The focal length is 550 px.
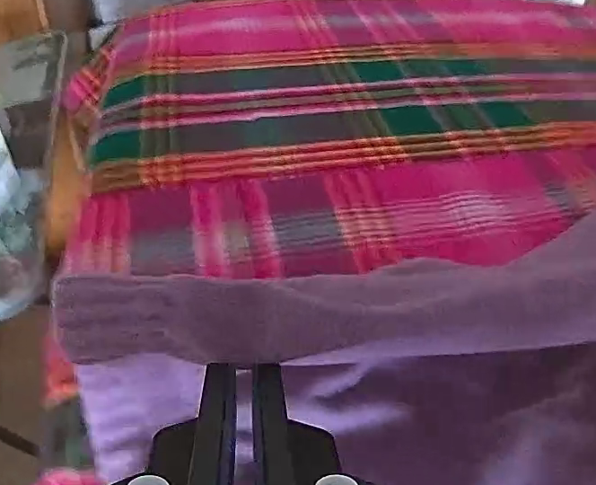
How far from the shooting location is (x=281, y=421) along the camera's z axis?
101 millimetres

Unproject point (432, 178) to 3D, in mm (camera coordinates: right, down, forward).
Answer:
(82, -39, 331)

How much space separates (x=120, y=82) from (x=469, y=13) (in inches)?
14.54

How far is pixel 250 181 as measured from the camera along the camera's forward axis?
1.066 ft

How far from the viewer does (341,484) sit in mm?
81

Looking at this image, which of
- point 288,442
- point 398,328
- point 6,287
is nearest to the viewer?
point 288,442

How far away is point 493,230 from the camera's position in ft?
0.985

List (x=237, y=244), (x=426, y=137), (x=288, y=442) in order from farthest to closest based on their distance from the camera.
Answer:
(x=426, y=137) > (x=237, y=244) > (x=288, y=442)

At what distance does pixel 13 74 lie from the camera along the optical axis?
71.4cm

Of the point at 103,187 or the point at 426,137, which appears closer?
the point at 103,187

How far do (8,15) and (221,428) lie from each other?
92.2cm

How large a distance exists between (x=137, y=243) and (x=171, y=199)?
37mm

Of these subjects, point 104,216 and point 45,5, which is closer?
point 104,216

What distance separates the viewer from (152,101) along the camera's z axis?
38.8 centimetres

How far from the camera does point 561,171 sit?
0.342 metres

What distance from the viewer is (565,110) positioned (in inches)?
15.75

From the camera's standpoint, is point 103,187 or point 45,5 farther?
point 45,5

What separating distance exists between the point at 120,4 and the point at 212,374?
1.301 m

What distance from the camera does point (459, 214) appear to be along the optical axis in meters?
0.309

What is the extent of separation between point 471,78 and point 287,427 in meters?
0.397

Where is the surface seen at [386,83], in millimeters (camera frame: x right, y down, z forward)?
(70, -123, 416)

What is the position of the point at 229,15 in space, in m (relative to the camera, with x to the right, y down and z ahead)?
(-0.064, -0.221, 0.507)

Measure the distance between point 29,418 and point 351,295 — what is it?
96.3 cm
